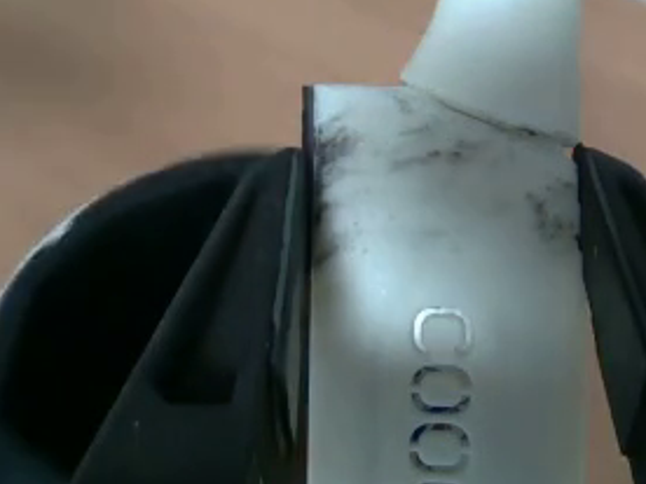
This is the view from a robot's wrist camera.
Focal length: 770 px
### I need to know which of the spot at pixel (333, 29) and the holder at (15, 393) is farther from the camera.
spot at pixel (333, 29)

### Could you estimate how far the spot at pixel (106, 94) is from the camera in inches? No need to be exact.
22

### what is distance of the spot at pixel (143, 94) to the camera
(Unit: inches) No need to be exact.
22

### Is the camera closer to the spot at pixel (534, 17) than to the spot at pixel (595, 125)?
Yep

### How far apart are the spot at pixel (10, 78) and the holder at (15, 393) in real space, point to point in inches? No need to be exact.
16

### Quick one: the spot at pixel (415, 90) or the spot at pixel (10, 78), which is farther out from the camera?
spot at pixel (10, 78)

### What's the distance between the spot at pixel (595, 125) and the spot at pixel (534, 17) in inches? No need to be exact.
16

